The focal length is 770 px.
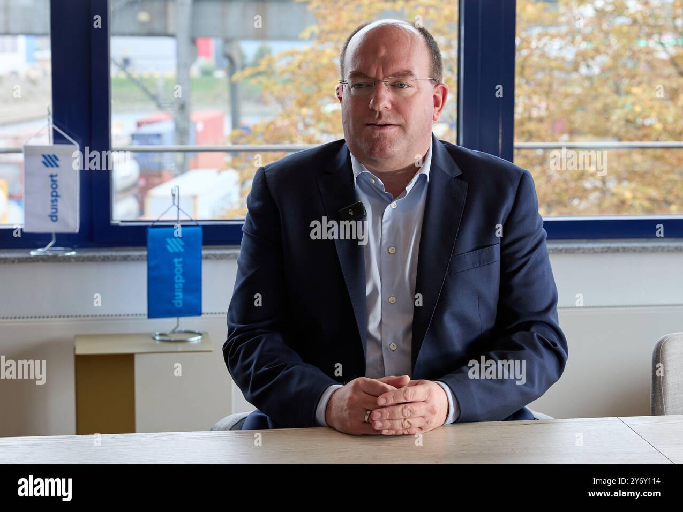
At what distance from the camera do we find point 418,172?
1.81 m

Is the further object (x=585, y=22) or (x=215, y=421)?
(x=585, y=22)

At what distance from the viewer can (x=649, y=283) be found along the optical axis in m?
3.00

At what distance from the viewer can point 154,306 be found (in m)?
2.56

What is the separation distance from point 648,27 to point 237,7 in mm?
1660

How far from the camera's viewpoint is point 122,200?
2.88 meters

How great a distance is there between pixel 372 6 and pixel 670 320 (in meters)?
1.69

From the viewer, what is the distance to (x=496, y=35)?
2963mm

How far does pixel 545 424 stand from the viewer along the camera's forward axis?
4.42 feet

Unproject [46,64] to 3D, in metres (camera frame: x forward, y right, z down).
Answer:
(2.79, -1.07, -0.70)

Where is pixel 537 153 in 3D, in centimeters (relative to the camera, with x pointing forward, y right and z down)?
(309, 79, -41)

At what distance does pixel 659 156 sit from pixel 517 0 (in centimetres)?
89

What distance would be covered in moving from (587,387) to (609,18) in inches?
58.2

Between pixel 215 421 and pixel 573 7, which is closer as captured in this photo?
pixel 215 421

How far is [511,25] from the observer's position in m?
2.97

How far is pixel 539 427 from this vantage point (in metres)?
1.33

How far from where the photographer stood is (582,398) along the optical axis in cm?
296

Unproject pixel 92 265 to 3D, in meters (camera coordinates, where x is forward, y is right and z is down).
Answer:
(2.75, -0.89, 0.04)

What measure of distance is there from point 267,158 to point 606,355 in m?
1.51

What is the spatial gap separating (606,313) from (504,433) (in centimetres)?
182
